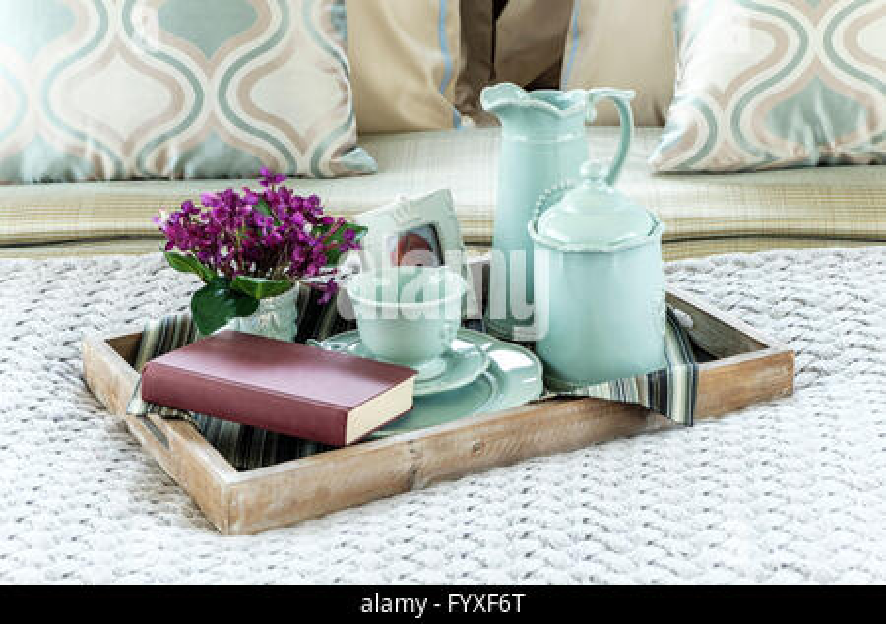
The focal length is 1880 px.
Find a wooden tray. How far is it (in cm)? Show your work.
Position in the image: (426, 449)
Endpoints: (160, 461), (792, 384)
Size in pixels = sqrt((792 - 160)^2 + (461 - 384)^2) = 637 px
Actual size ≈ 51.5 cm
Depth = focal length * actual size / size in pixels = 1880 * 51.5 / 637 = 152.0 cm
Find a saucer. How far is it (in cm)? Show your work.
Position in the image: (426, 384)
Endpoints: (317, 343), (485, 371)
Size in pixels = sqrt((485 - 317)^2 + (371 - 343)^2) = 170 px
Actual size ≈ 14.7 cm
Depth = focal length * actual size / size in pixels = 1880 * 14.7 / 170 = 162.6 cm
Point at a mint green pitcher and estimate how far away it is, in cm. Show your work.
Position in the image: (534, 178)
Endpoints: (495, 333), (562, 91)
Size in pixels = sqrt((562 - 495)^2 + (333 - 91)^2) = 251 px
Actual size ≈ 22.6 cm
Depth = focal length * actual size / size in pixels = 1880 * 22.6 / 251 = 169.3 cm
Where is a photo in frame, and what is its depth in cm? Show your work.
Position in the image: (418, 239)
Endpoints: (357, 215), (471, 272)
Size in pixels = sqrt((471 - 357)^2 + (272 - 215)^2) = 127 px
Actual size ≈ 11.8 cm
Depth = focal length * actual size / size in pixels = 1880 * 11.8 / 127 = 174.7 cm
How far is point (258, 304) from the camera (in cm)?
163.5
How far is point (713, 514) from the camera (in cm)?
143.6
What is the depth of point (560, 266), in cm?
159.9
